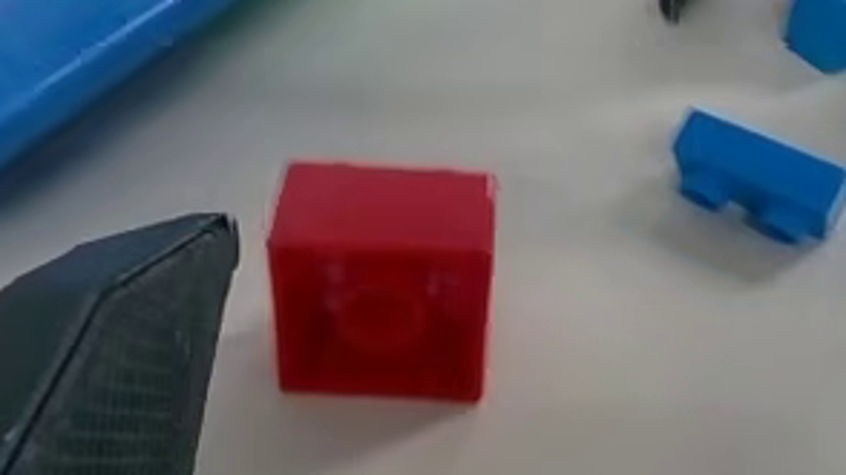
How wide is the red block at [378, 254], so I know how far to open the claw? ~30 mm
